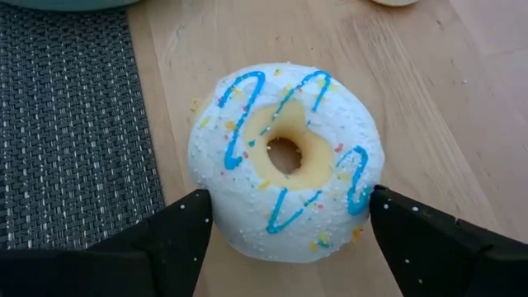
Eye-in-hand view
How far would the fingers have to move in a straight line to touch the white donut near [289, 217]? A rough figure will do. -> 2cm
